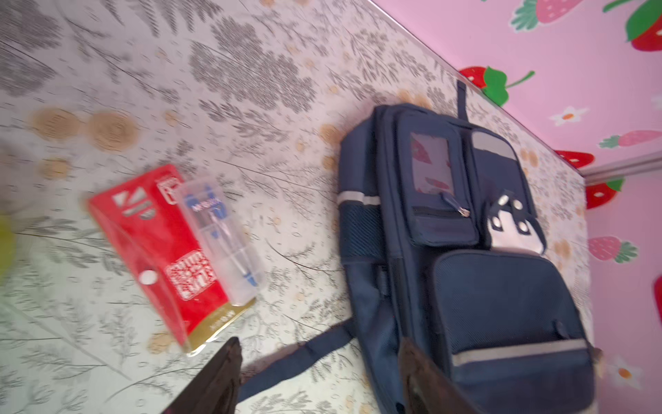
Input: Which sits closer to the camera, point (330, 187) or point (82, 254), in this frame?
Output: point (82, 254)
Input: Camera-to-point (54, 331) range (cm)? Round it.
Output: 19
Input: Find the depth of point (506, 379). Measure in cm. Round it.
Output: 24
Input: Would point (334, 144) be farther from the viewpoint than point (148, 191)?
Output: Yes
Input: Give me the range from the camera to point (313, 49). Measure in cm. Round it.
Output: 33
